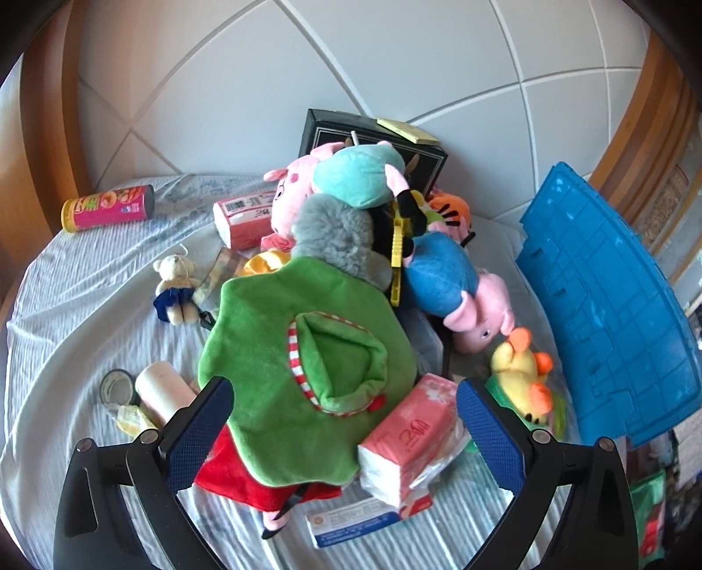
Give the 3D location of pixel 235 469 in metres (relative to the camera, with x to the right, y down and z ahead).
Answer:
(-0.083, 0.128, 0.162)

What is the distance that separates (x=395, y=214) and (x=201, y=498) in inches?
16.41

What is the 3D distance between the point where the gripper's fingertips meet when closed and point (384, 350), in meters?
0.124

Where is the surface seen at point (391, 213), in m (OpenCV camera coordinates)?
(0.060, -0.115, 0.345)

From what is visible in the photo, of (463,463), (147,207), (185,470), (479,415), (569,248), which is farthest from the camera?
(569,248)

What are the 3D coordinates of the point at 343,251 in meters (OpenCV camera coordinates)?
(-0.003, -0.050, 0.282)

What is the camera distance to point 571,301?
0.395 m

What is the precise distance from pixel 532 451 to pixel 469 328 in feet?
0.918

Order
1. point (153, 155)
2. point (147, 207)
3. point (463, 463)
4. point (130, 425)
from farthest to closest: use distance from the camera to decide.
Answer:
1. point (153, 155)
2. point (147, 207)
3. point (463, 463)
4. point (130, 425)

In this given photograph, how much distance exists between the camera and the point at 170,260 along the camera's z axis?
30.8 cm

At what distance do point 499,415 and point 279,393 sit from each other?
0.488 ft

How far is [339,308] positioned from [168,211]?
41.8 centimetres

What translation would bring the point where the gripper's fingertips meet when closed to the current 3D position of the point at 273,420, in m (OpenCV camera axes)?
(-0.051, 0.050, 0.042)

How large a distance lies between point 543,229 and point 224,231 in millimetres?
643

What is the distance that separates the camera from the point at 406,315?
0.333 metres

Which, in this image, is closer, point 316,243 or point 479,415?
point 479,415

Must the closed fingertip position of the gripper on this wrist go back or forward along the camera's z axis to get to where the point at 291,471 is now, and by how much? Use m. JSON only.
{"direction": "forward", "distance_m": 0.032}

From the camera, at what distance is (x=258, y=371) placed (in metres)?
0.185

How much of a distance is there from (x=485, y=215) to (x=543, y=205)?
0.994 feet

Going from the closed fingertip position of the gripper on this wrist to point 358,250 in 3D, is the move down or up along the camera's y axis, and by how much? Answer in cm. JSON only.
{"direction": "up", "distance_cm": 8.7}

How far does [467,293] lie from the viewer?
0.314m

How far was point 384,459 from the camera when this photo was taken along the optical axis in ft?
0.608

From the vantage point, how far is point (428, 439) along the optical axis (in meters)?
0.203

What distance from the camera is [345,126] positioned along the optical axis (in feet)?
1.339

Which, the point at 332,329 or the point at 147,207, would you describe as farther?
the point at 147,207

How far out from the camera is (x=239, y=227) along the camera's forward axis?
370 mm

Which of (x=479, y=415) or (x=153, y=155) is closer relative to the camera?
(x=479, y=415)
